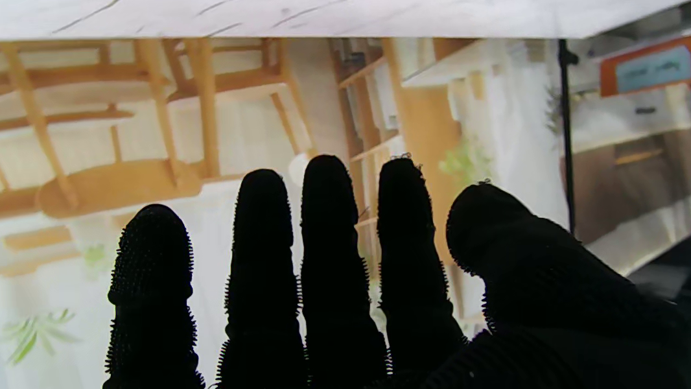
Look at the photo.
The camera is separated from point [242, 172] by 20 inches.
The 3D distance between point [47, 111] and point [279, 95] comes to 10 inches.
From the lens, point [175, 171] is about 19 inches away.
